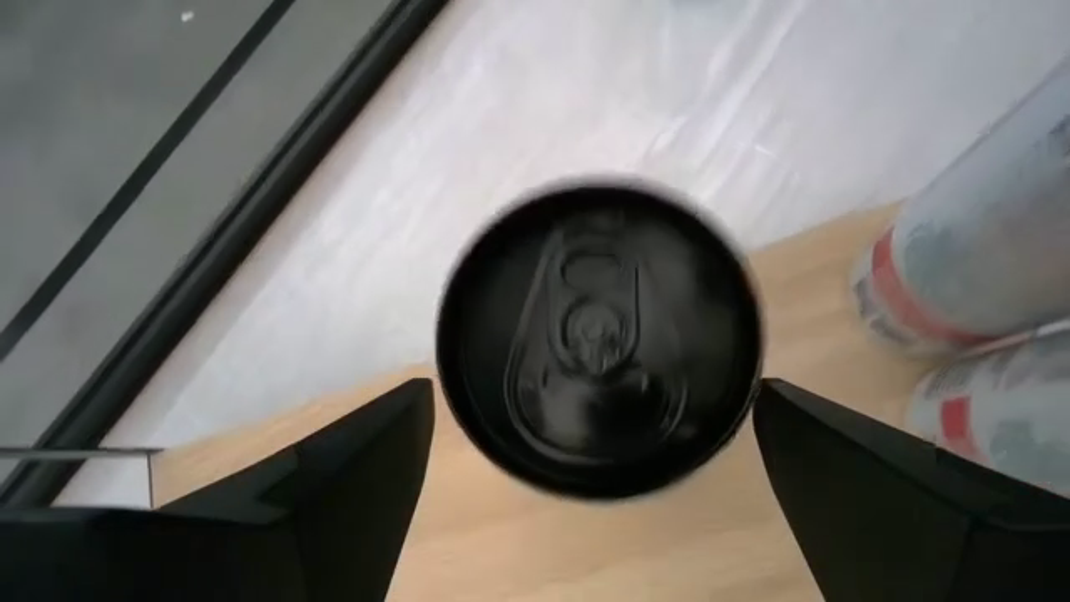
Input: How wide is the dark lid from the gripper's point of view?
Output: 0.053 metres.
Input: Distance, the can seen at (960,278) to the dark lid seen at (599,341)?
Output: 0.134 metres.
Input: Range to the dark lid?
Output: 0.090 metres.
